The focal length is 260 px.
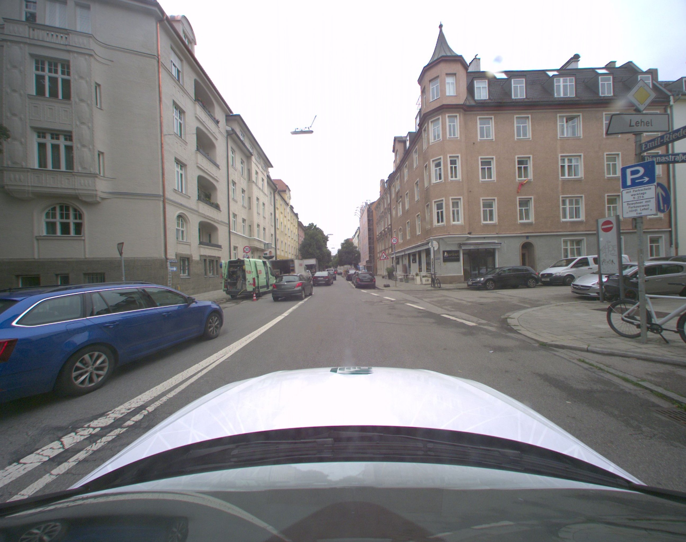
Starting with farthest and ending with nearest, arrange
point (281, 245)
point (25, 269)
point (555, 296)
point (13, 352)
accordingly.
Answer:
point (281, 245) > point (25, 269) > point (555, 296) > point (13, 352)

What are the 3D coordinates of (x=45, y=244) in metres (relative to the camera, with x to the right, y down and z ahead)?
(-17.02, -1.37, 14.44)

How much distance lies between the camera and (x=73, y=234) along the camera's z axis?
49.7ft

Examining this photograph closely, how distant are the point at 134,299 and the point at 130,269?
14.9m

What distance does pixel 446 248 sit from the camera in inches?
814

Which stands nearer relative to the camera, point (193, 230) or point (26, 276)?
point (26, 276)

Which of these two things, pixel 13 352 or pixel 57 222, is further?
pixel 57 222

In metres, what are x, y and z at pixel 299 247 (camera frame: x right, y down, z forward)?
(-14.16, -6.27, 75.00)

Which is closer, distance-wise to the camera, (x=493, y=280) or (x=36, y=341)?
(x=36, y=341)

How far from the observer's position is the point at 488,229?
20729 mm

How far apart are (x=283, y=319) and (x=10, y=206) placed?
17988 mm

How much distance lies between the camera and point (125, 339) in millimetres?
3961

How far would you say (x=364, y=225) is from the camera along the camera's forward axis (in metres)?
63.6

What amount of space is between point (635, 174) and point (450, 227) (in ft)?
52.0

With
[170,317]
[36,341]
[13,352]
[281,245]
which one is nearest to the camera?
[13,352]

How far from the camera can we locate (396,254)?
116ft

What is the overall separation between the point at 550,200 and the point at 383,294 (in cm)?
1663

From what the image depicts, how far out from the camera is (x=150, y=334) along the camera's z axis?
439cm

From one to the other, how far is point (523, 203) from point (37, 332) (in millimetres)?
26802

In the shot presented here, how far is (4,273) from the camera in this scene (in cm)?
1385

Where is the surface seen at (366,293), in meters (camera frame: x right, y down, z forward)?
(1.18, 1.55, 16.58)

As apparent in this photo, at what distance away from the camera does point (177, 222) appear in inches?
736

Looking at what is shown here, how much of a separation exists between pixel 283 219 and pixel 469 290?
44120 mm
